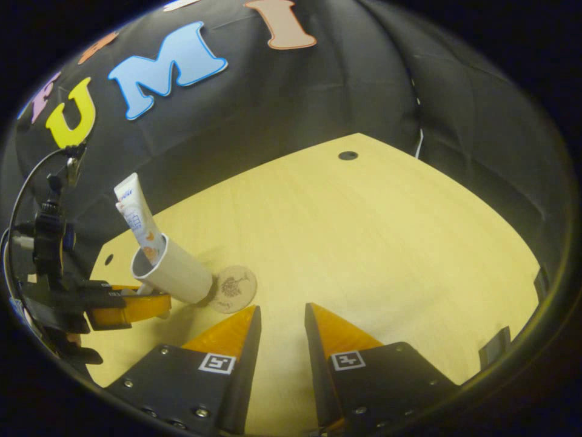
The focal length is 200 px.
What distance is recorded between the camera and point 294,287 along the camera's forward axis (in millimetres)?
259

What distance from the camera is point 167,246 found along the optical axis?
20.6cm

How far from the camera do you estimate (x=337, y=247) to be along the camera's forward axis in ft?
0.949

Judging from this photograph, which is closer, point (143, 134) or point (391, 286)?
point (391, 286)

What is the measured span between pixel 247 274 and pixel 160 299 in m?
0.145

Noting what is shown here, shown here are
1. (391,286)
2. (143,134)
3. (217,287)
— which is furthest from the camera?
(143,134)

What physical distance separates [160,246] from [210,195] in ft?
1.219

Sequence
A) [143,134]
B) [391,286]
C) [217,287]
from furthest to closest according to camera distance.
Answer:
1. [143,134]
2. [217,287]
3. [391,286]

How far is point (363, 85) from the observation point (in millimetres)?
462

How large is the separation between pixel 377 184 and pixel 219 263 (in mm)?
360

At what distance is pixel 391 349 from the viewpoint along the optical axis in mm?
65

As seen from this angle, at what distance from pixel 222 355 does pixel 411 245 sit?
0.928 feet

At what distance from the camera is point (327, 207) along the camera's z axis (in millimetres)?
365

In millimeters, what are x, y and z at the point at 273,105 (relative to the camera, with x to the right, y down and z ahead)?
(-47, -376, 479)

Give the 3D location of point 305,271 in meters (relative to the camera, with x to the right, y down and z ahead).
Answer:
(0.022, 0.087, 0.275)

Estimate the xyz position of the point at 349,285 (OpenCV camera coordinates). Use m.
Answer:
(0.079, 0.101, 0.237)

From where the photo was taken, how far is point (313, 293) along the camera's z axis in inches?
9.59

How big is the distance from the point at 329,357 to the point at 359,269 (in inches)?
7.80

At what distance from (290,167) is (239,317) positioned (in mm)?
479

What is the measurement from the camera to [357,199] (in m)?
0.358

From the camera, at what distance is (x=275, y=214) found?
0.392 metres

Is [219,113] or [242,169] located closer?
[219,113]

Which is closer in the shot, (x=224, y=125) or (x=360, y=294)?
(x=360, y=294)
